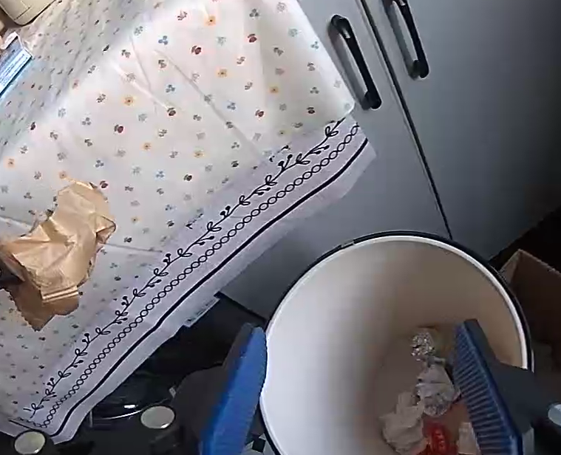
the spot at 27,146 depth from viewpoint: 33.2 centimeters
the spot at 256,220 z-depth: 50.4 centimeters
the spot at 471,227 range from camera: 76.5 centimeters
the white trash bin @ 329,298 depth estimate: 45.1 centimeters
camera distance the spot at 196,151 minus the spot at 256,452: -67.8 centimeters
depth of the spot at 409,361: 53.5 centimeters
